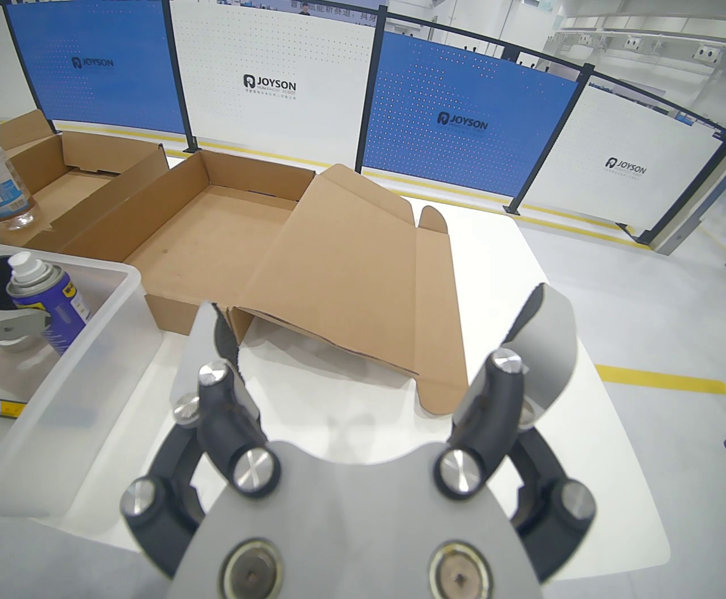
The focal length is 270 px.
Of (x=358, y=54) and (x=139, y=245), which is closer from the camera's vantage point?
(x=139, y=245)

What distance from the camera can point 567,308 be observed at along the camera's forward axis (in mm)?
89

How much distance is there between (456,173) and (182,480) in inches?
104.02

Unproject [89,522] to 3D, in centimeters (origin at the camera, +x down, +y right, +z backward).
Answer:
(17.9, -21.0, -17.9)

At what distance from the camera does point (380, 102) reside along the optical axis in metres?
2.01

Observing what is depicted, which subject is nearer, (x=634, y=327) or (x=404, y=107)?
(x=634, y=327)

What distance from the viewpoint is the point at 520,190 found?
7.664 feet

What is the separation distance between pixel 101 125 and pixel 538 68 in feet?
12.05

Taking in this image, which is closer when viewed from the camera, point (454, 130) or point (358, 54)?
point (358, 54)

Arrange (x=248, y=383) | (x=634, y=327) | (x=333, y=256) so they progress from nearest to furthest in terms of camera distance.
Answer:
(x=248, y=383), (x=333, y=256), (x=634, y=327)

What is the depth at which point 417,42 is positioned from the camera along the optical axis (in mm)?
1725

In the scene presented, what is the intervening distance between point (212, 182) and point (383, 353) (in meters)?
0.46

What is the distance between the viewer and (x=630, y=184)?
6.968 feet

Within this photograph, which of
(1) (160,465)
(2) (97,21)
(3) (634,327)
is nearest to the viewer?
(1) (160,465)

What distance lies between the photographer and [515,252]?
514mm

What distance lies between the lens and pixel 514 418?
6.9 centimetres

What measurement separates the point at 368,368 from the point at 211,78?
2650 millimetres

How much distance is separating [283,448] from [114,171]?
64.7 centimetres

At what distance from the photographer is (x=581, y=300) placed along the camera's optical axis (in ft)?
5.43

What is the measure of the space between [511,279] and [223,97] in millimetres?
2584

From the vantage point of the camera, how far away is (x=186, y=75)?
77.43 inches

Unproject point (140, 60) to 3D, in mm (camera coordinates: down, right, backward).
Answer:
(-1752, -1712, -1897)

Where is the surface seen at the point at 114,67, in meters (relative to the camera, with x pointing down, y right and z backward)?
(-1.759, -1.981, -1.935)
